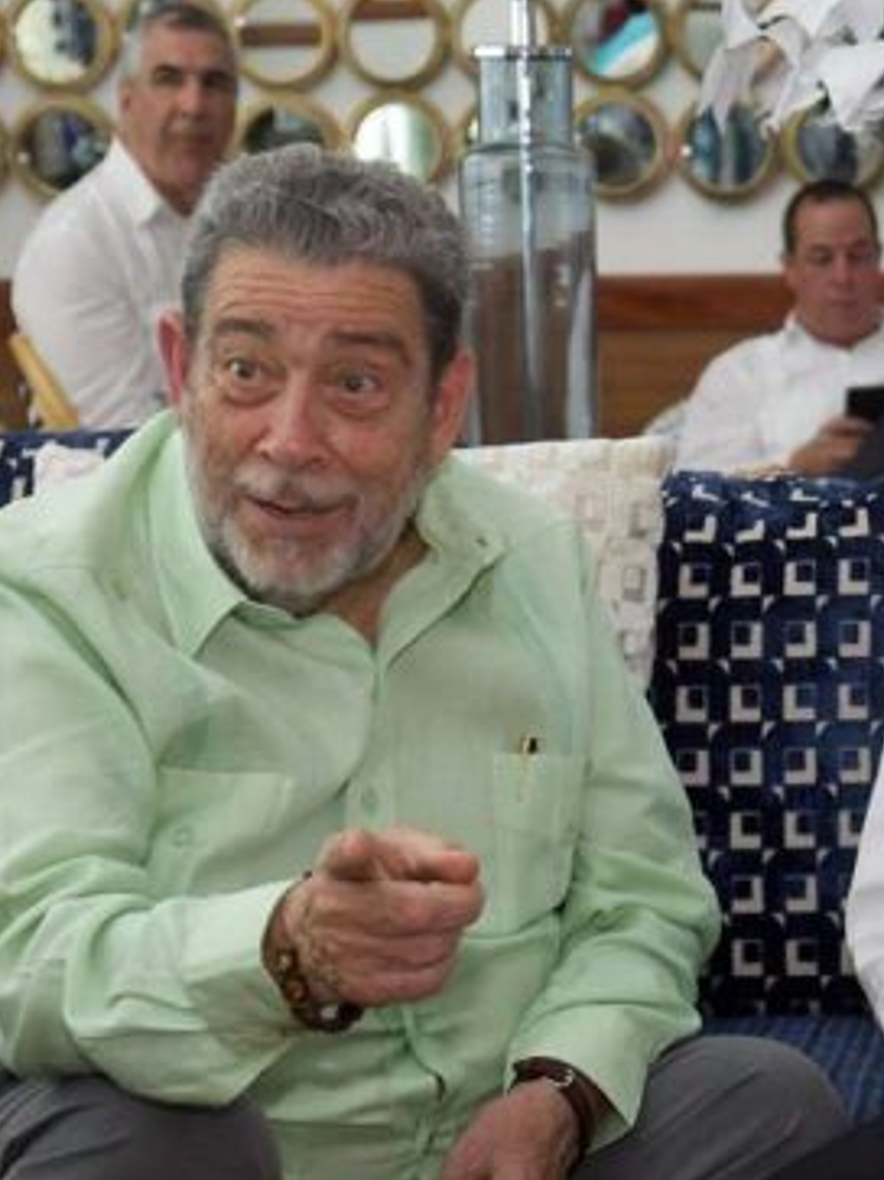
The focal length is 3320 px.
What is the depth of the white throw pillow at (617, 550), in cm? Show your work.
Edges: (467, 449), (649, 680)
True span ≈ 25.4 cm
Apparent span = √((649 - 467)² + (680 - 449)²) = 294 px
Depth = focal length · true span / apparent span = 3320 · 25.4 / 294 = 286.8 cm
